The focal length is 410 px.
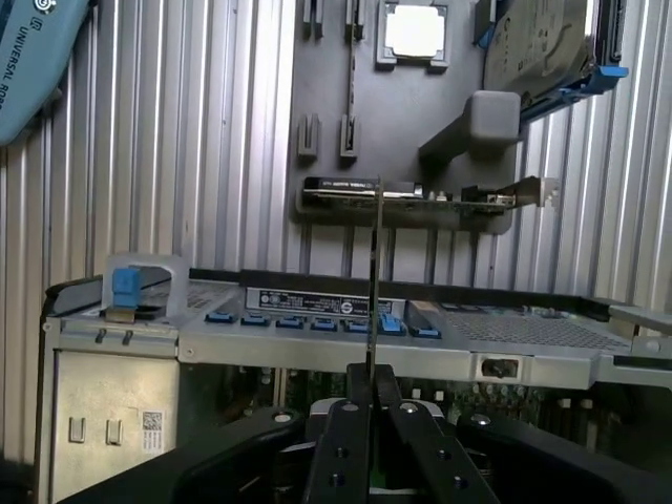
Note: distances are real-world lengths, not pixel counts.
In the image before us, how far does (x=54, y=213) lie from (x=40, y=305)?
0.282ft

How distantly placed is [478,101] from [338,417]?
20.6 cm

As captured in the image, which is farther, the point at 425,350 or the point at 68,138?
the point at 68,138

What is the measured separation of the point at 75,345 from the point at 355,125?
0.857 ft

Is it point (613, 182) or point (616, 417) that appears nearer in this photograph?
point (616, 417)

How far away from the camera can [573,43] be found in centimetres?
24.2

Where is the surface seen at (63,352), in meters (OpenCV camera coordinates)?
(-0.144, 0.051, 0.217)

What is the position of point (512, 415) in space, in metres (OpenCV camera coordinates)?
(0.164, 0.146, 0.379)

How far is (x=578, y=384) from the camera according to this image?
225 millimetres

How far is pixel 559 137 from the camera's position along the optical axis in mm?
387

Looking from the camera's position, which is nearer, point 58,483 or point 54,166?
point 58,483

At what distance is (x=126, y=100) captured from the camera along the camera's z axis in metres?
0.372

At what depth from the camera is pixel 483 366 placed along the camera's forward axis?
0.223 m

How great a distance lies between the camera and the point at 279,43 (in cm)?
37.3

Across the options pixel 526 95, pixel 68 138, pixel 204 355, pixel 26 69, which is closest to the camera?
pixel 204 355

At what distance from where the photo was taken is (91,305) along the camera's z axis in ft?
0.815

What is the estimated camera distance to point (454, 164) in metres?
0.377

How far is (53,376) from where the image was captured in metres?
0.217

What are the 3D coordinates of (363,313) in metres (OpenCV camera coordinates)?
(0.026, 0.051, 0.373)

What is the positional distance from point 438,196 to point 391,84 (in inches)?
5.14

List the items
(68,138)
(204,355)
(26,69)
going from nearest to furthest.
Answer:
1. (204,355)
2. (26,69)
3. (68,138)

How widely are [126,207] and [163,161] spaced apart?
0.054m

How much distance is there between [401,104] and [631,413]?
32.6 centimetres
